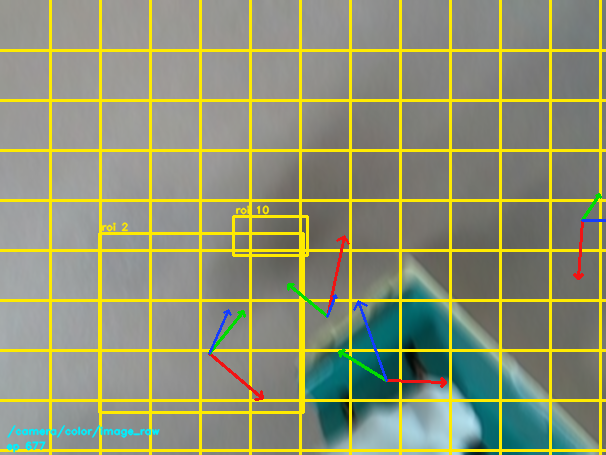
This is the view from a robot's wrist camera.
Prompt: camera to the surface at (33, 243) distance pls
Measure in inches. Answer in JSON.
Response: {"result_in": 8.2}

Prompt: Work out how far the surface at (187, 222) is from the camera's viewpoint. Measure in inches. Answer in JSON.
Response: {"result_in": 7.9}

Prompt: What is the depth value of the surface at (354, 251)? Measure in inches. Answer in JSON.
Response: {"result_in": 7.8}

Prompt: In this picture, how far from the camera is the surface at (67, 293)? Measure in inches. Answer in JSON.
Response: {"result_in": 8.3}

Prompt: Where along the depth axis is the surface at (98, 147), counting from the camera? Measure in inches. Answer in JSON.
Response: {"result_in": 7.8}

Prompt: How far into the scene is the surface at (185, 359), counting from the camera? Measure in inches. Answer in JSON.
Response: {"result_in": 8.4}

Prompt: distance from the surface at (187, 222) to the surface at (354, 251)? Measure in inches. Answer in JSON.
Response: {"result_in": 2.0}

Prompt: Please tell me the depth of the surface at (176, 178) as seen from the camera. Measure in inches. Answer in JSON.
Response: {"result_in": 7.8}

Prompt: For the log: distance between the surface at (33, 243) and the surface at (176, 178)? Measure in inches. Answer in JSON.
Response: {"result_in": 2.1}

